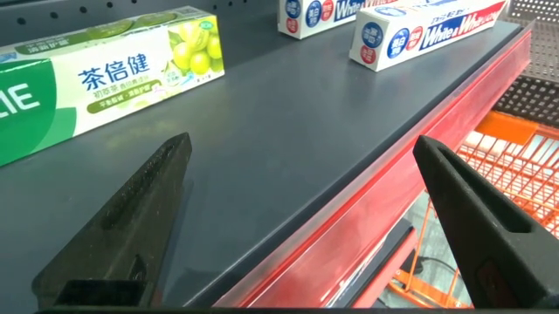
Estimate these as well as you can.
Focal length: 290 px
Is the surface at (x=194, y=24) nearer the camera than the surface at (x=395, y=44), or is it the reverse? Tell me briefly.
The surface at (x=194, y=24) is in front.
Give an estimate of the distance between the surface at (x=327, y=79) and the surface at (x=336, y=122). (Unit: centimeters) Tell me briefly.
About 6.9 centimetres apart.
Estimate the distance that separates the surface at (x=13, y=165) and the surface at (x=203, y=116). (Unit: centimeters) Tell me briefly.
Around 12.1 centimetres.
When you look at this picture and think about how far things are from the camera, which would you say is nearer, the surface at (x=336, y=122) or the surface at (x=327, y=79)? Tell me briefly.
The surface at (x=336, y=122) is closer.
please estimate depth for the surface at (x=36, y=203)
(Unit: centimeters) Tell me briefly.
15.0 centimetres or so.
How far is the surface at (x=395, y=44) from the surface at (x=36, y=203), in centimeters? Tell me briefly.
It's about 30.3 centimetres.
